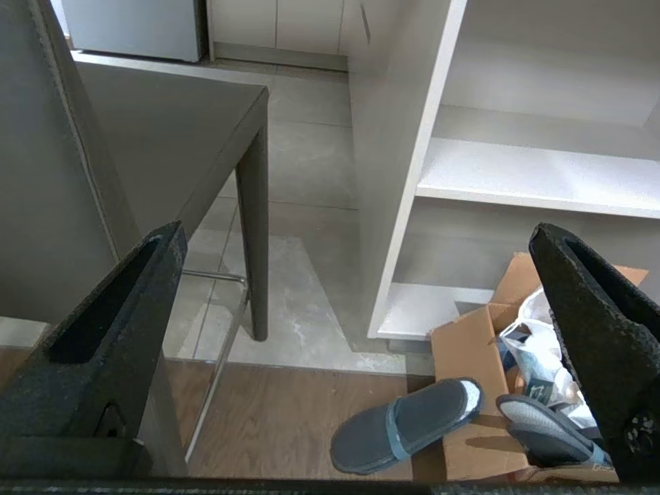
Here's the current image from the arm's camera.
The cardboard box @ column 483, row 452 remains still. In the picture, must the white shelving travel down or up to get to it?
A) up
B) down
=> B) down
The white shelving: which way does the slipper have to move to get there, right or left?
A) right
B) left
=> A) right
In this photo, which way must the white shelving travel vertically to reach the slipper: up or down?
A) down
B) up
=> A) down
